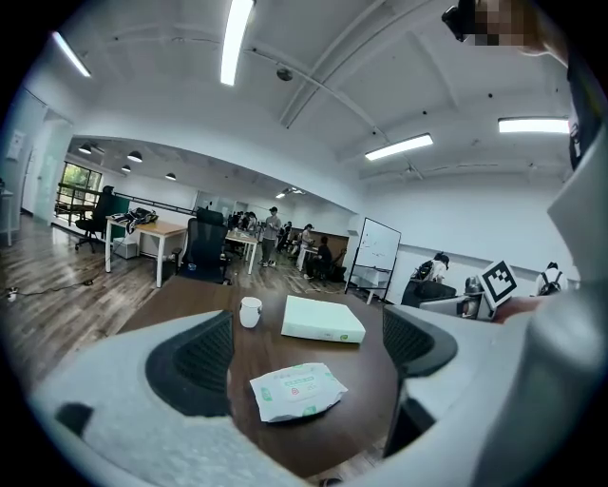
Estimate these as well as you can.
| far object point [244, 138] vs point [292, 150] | point [292, 150] |
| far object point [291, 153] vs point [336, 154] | point [336, 154] |
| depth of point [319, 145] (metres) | 3.28 |
